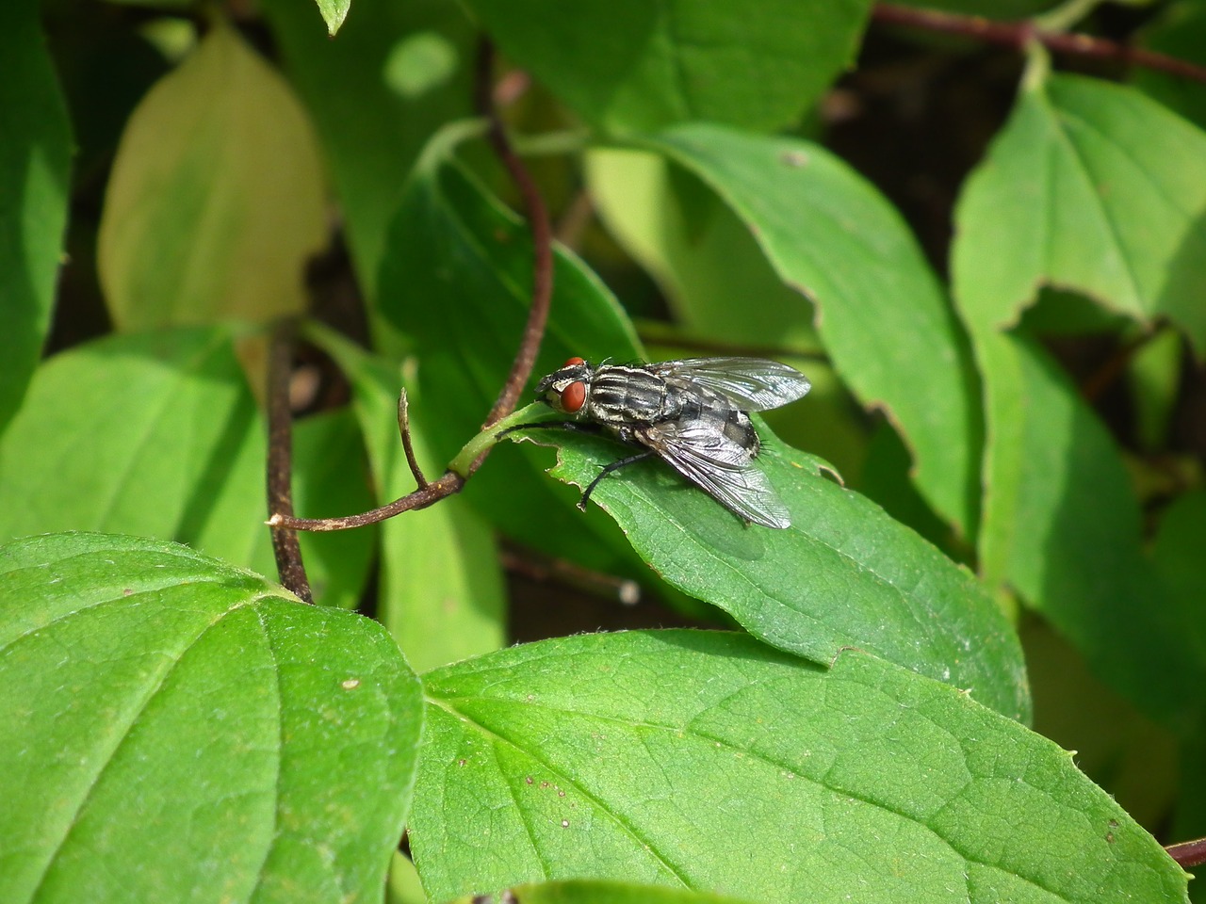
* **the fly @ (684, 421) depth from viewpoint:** 85 mm.
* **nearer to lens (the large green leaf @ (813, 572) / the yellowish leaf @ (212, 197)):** The large green leaf.
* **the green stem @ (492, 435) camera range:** 71 mm.
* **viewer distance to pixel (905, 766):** 68 mm.
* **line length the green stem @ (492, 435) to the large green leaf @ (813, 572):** 17 mm.
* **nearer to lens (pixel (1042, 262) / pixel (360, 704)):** Pixel (360, 704).
